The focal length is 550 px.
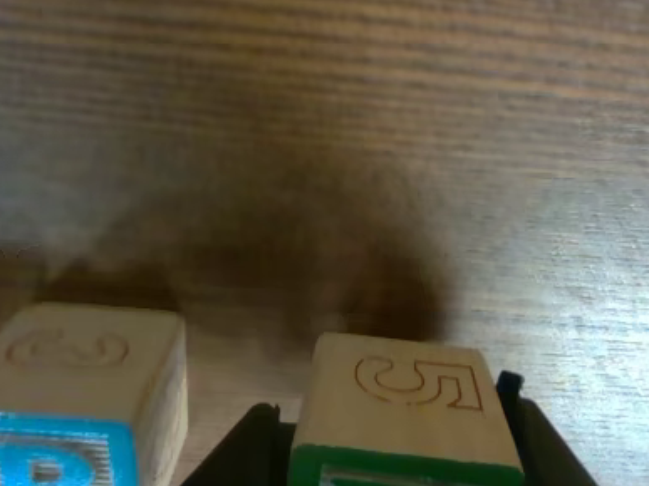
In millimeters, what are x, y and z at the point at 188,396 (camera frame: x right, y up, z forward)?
(-28, -32, 116)

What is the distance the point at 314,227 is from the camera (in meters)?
0.10

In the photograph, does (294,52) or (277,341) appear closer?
(294,52)

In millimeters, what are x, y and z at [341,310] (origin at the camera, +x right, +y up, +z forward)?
(3, -13, 107)

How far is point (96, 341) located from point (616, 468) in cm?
11.6

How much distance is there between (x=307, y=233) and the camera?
100 millimetres

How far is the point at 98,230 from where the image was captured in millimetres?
101

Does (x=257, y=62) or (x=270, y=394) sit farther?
(x=270, y=394)

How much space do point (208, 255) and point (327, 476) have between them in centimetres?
4.8

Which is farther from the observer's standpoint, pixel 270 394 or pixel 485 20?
pixel 270 394

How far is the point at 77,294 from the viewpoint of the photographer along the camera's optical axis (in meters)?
0.11

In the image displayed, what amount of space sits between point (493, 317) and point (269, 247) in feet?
0.15

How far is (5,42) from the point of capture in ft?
0.29

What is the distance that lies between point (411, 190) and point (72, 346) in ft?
0.21

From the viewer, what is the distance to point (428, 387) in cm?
8.2

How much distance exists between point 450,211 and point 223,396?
0.06m

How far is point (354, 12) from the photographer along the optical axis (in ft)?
0.28

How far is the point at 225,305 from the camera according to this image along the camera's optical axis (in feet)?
0.35

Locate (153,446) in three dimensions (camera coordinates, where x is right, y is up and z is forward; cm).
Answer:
(-2.8, -3.4, 9.3)

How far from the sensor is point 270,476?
3.06 inches

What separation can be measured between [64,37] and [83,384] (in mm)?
55
